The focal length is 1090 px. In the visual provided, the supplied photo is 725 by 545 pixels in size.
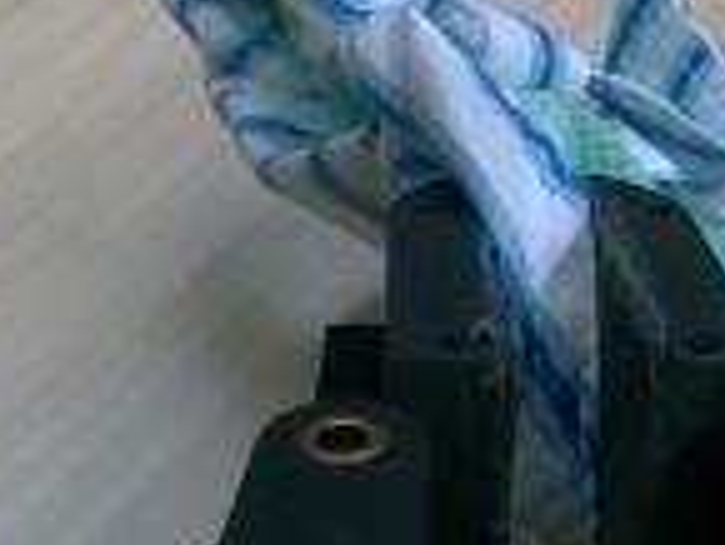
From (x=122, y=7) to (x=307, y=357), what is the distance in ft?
0.36

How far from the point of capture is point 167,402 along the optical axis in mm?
217

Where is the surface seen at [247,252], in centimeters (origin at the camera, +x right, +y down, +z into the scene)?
(-2.4, -0.5, 23.8)

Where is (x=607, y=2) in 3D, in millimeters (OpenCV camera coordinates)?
(67, -74, 290)

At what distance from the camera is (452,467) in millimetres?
78

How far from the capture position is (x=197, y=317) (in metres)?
0.23

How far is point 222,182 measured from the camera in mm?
247

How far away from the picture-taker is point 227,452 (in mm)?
212

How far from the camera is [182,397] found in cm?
21.8

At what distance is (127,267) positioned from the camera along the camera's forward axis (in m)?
0.23

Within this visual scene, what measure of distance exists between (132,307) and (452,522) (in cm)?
15.9

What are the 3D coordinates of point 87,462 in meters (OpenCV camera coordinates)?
(-0.051, 0.035, 0.210)

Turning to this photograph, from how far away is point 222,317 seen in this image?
0.750 feet

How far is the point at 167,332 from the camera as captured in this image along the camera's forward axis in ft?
0.74
